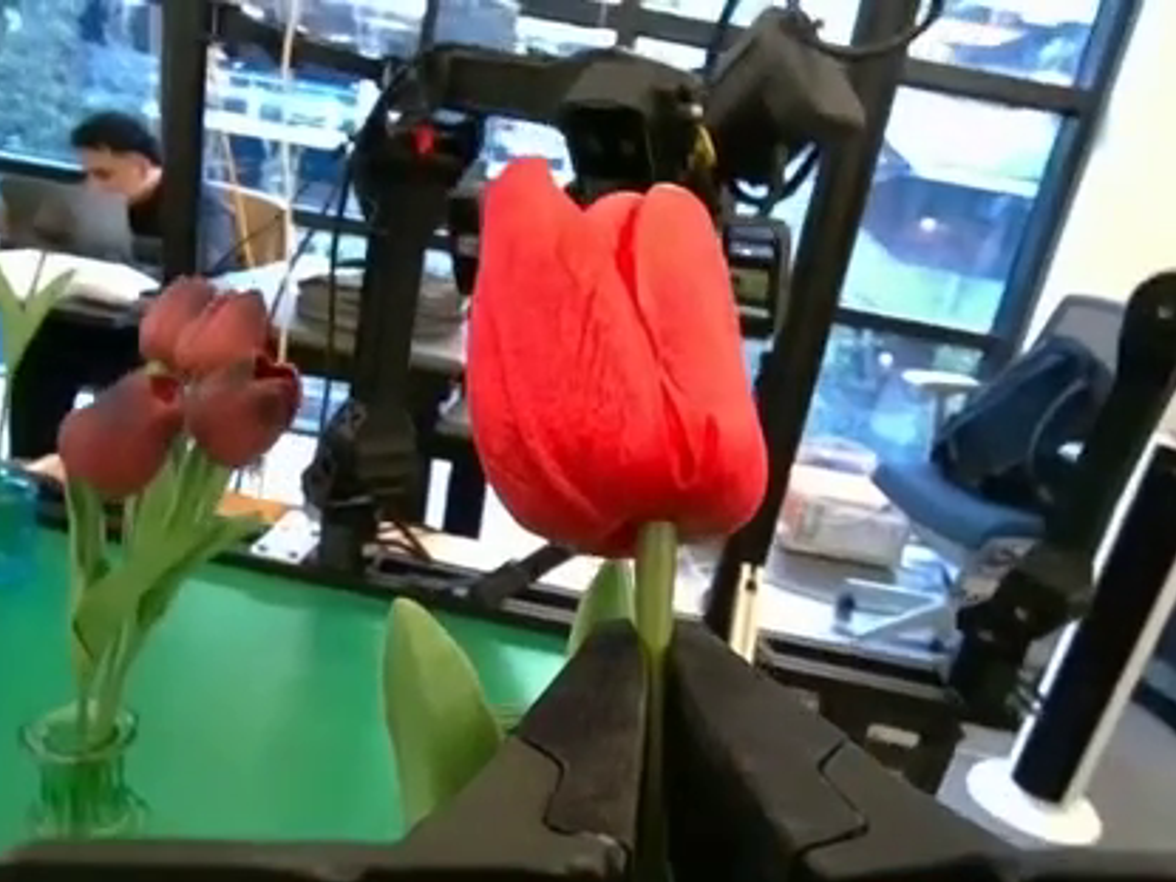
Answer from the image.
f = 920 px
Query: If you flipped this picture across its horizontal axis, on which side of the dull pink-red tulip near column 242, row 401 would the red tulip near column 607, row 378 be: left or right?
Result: Right.
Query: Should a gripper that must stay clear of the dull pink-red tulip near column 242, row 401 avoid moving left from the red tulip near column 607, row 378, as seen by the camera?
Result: Yes.
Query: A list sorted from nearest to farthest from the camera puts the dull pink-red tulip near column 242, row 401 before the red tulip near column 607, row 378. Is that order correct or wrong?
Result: Wrong.
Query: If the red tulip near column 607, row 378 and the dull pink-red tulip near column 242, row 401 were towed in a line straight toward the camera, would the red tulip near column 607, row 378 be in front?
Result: Yes.
